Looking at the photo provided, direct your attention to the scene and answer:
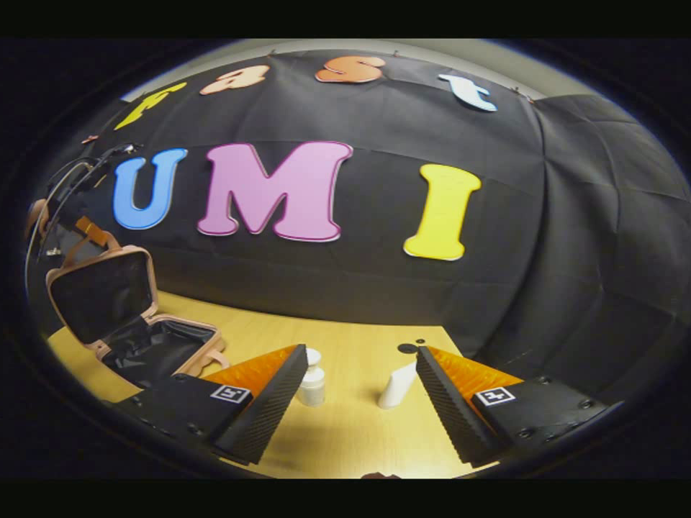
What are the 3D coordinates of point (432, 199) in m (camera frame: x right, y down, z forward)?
(0.185, -0.149, 0.427)

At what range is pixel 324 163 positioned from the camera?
401 mm

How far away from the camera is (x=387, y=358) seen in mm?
448

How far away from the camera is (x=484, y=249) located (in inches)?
18.54

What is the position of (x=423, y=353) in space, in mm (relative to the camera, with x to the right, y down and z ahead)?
(50, 68, 121)

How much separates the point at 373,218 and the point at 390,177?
0.349 ft

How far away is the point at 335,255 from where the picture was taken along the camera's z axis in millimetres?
483

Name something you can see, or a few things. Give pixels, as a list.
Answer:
- pale strip (403, 45)

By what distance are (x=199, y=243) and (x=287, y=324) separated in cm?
35.7

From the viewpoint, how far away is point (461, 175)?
0.401 meters

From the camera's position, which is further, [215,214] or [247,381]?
[215,214]

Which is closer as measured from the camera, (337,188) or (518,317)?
(337,188)

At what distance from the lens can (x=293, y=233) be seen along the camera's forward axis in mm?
461

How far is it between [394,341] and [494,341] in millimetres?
414

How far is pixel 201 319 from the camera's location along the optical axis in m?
0.520

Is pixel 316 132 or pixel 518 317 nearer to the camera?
pixel 316 132

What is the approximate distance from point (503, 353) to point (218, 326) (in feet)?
3.038

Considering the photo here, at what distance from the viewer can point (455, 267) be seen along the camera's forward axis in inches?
19.38
